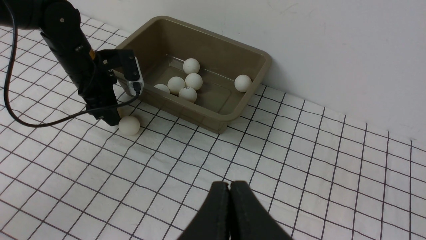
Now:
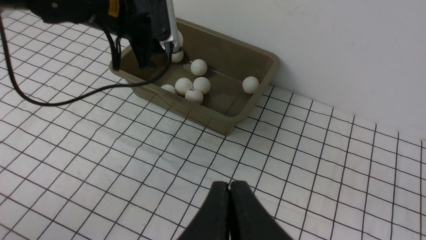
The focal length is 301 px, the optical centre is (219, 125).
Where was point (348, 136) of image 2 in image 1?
[339, 136]
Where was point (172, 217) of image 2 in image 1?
[164, 217]
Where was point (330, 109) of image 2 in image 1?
[322, 109]
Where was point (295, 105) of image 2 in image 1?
[287, 105]
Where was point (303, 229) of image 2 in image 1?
[294, 228]
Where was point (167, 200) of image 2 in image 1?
[159, 200]
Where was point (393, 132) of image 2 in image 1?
[383, 132]
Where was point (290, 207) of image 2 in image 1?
[281, 206]
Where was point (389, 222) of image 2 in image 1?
[380, 220]
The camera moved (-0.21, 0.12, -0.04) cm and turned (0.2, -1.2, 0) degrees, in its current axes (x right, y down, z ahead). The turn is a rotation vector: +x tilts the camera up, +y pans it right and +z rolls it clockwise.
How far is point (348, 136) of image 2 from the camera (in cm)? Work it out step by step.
Match in image 1: (339, 136)
Lens distortion: small
Without the rotation = (339, 136) rotated by (-0.2, 1.2, 0) degrees = (346, 137)
Parallax in x = 346 - 348 = -2 px, too small to triangulate
Depth ~ 64.4 cm
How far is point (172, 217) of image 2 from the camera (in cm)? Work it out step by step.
Match in image 1: (164, 217)
Lens distortion: small
Without the rotation = (164, 217) rotated by (-0.2, 1.2, 0) degrees = (170, 218)
Parallax in x = 170 - 172 = -2 px, too small to triangulate
Depth ~ 51.4 cm
